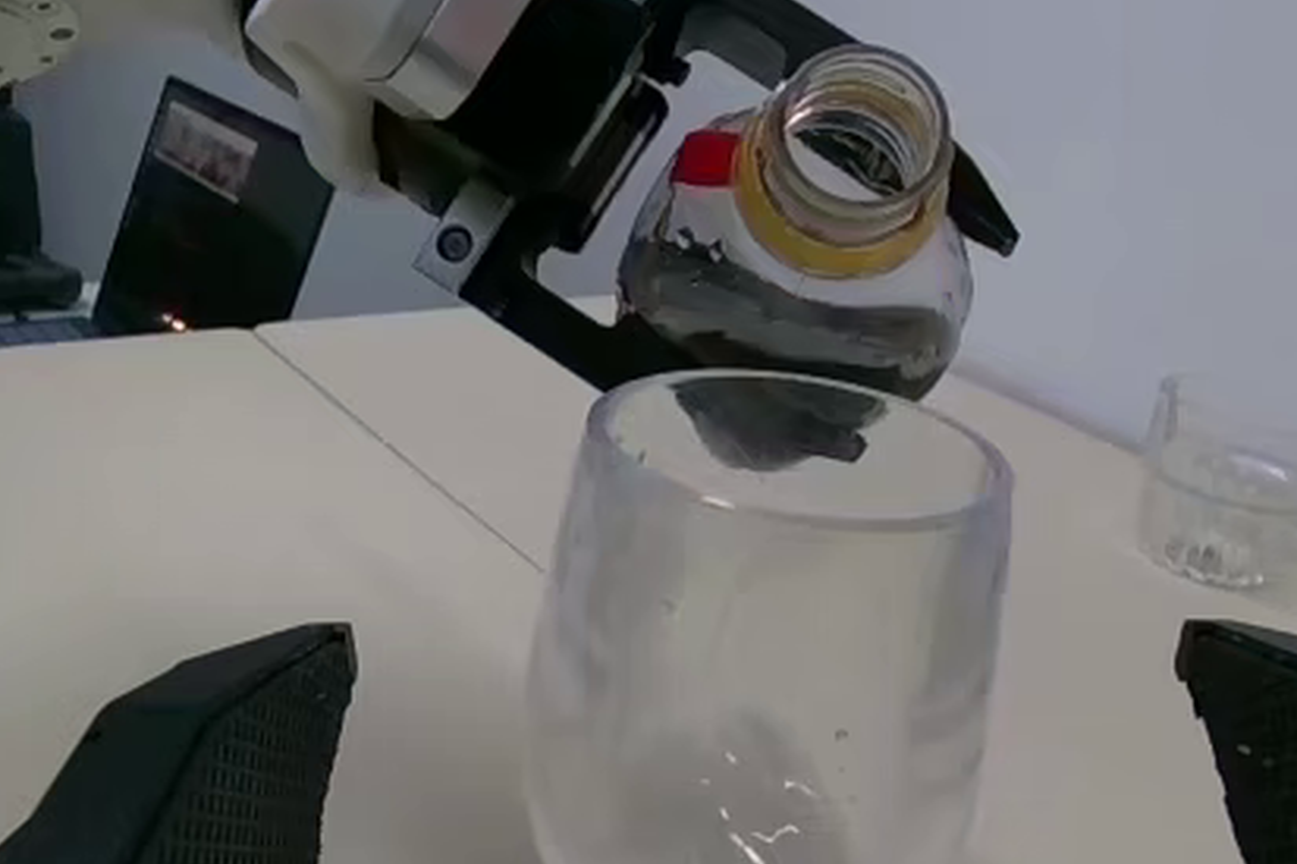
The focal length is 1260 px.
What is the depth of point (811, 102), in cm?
19.0
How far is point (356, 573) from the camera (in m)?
0.469
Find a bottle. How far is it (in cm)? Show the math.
Position in the image: (796, 243)
Endpoints: (782, 367), (832, 51)
Size in the image = √((832 - 782)² + (367 - 51)²) = 320 px
True size ≈ 5.3 cm
Depth = focal length · true size / size in the image = 1260 · 5.3 / 320 = 20.9 cm
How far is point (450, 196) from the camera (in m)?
0.225
